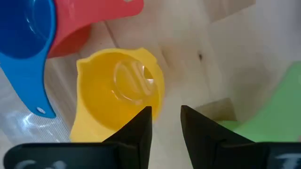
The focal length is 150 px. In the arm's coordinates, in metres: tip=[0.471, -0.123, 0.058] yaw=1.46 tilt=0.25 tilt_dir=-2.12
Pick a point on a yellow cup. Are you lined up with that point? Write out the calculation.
Yellow cup: pixel (117, 93)
Going straight down, the gripper lands at: (173, 91)
Offset right in the picture ~ -0.061 m
Offset up in the picture ~ -0.005 m
Picture right, in the arm's axes = (cos(yaw), sin(yaw)) = (cos(1.46), sin(1.46)) = (0.111, 0.994)
Picture up, in the arm's axes = (-sin(yaw), cos(yaw)) = (-0.994, 0.111)
Move = offset right * picture right + offset up * picture up = -0.061 * (0.111, 0.994) + (-0.005) * (-0.994, 0.111) = (-0.002, -0.061) m
Goal = tip + move = (0.471, -0.123) + (-0.002, -0.061) = (0.469, -0.184) m
Length of the move = sqrt((-0.002)**2 + (-0.061)**2) = 0.061 m
Lined up (within 0.02 m)? 0.061 >= 0.02, so no
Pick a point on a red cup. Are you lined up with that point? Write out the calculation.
Red cup: pixel (94, 19)
Going straight down, the gripper lands at: (173, 91)
Offset right in the picture ~ -0.055 m
Offset up in the picture ~ 0.066 m
Picture right, in the arm's axes = (cos(yaw), sin(yaw)) = (cos(1.46), sin(1.46)) = (0.111, 0.994)
Picture up, in the arm's axes = (-sin(yaw), cos(yaw)) = (-0.994, 0.111)
Move = offset right * picture right + offset up * picture up = -0.055 * (0.111, 0.994) + 0.066 * (-0.994, 0.111) = (-0.072, -0.047) m
Goal = tip + move = (0.471, -0.123) + (-0.072, -0.047) = (0.399, -0.170) m
Length of the move = sqrt((-0.072)**2 + (-0.047)**2) = 0.086 m
Lined up (within 0.02 m)? 0.086 >= 0.02, so no
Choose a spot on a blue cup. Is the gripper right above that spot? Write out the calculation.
Blue cup: pixel (24, 47)
Going straight down, the gripper lands at: (173, 91)
Offset right in the picture ~ -0.139 m
Offset up in the picture ~ 0.047 m
Picture right, in the arm's axes = (cos(yaw), sin(yaw)) = (cos(1.46), sin(1.46)) = (0.111, 0.994)
Picture up, in the arm's axes = (-sin(yaw), cos(yaw)) = (-0.994, 0.111)
Move = offset right * picture right + offset up * picture up = -0.139 * (0.111, 0.994) + 0.047 * (-0.994, 0.111) = (-0.062, -0.133) m
Goal = tip + move = (0.471, -0.123) + (-0.062, -0.133) = (0.409, -0.256) m
Length of the move = sqrt((-0.062)**2 + (-0.133)**2) = 0.147 m
Lined up (within 0.02 m)? 0.147 >= 0.02, so no
